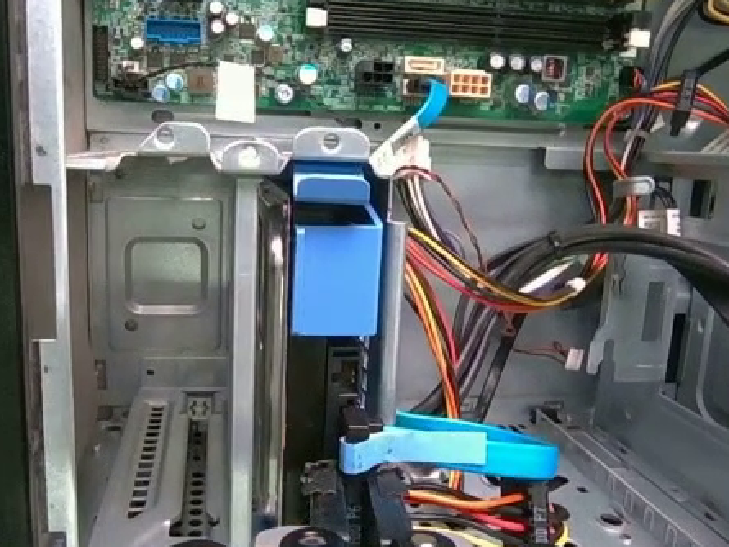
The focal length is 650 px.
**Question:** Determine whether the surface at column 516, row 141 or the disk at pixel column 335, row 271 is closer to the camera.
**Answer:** the disk at pixel column 335, row 271

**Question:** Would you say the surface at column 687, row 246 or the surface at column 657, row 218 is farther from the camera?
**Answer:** the surface at column 657, row 218

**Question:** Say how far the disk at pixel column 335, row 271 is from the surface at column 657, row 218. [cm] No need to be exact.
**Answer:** 20 cm

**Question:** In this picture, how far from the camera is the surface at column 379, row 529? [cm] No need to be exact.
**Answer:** 12 cm

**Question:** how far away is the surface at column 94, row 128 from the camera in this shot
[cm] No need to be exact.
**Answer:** 27 cm

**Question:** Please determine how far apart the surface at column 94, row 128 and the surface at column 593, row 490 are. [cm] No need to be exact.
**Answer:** 26 cm

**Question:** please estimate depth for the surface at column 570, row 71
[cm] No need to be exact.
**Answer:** 30 cm

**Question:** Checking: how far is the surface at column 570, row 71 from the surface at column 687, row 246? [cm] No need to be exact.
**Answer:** 10 cm

